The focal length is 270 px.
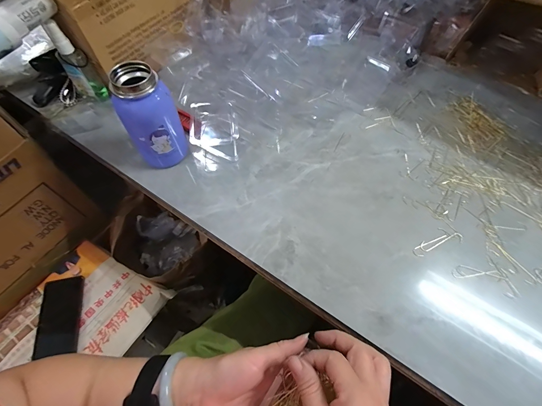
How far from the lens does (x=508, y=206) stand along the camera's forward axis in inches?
16.32

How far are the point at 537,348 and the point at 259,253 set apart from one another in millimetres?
343

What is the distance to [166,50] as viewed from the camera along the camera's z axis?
1.801 ft

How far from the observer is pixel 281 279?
355mm

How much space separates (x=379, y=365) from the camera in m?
0.261

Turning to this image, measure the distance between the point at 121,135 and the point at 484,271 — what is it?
0.588 metres

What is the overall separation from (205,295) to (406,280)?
0.837 m

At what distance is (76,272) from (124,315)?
167 millimetres

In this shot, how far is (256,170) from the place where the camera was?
1.458 feet

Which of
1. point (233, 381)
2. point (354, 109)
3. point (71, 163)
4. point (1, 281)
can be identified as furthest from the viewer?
point (71, 163)

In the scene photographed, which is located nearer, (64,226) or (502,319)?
(502,319)

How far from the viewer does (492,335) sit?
1.055ft

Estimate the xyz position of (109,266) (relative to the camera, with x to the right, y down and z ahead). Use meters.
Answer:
(-0.376, 0.148, 0.640)

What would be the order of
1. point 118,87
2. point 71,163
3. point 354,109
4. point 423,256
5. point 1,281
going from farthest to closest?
point 71,163
point 1,281
point 354,109
point 423,256
point 118,87

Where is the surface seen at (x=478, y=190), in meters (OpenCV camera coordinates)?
(0.323, -0.019, 0.427)

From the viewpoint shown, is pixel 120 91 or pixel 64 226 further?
pixel 64 226

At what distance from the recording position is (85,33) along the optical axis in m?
0.428

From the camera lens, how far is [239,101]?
49.7 centimetres

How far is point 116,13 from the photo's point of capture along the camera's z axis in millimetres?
456

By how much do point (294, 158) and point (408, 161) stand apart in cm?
18.9

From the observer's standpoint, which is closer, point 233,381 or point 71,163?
point 233,381

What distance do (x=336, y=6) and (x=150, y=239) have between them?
0.728 metres

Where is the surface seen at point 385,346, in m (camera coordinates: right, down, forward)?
(0.132, 0.166, 0.317)
